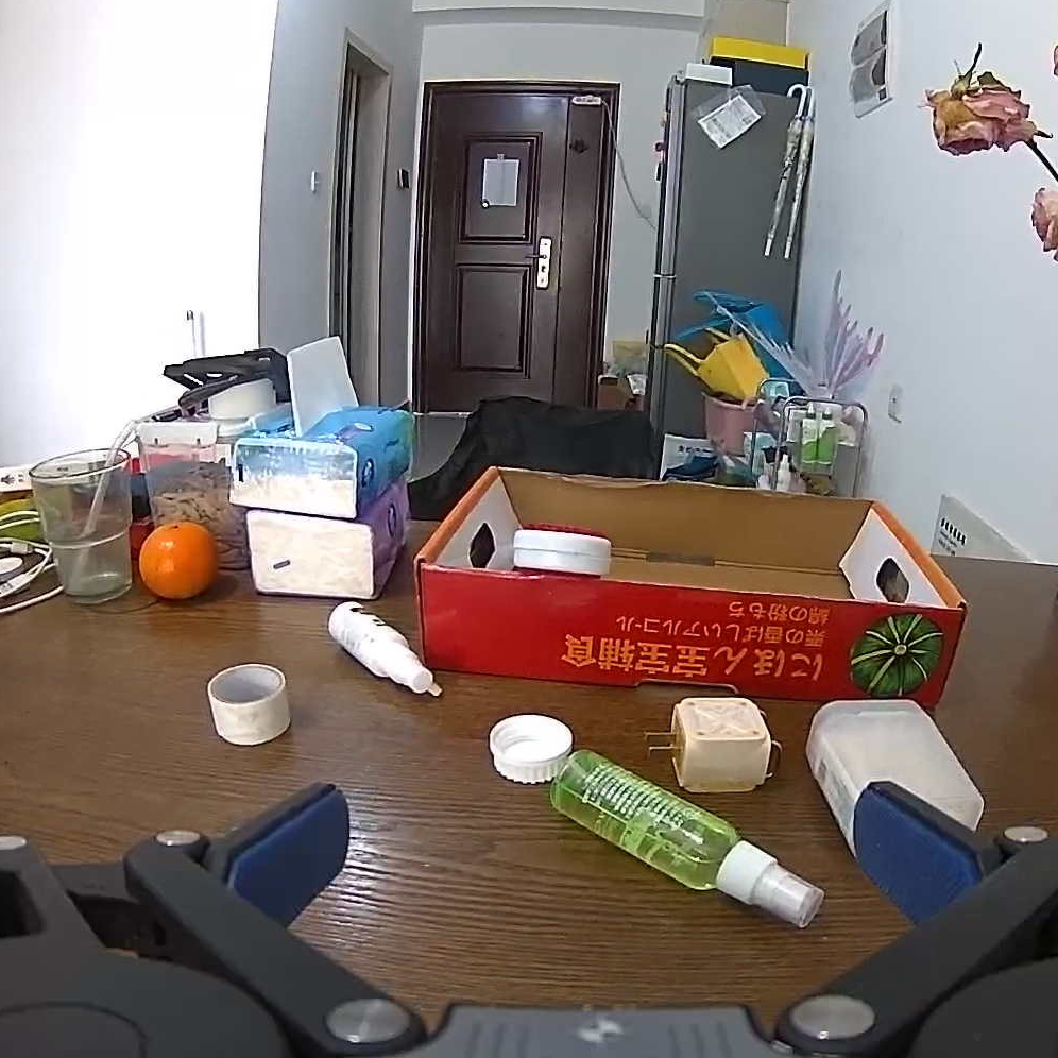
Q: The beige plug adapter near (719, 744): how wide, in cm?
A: 5.0
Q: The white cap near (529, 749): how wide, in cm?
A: 4.3
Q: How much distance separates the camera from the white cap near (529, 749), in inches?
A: 15.7
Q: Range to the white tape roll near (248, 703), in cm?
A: 41.8
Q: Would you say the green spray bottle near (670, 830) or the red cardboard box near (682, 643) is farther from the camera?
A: red cardboard box
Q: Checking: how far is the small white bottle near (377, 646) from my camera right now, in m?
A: 0.466
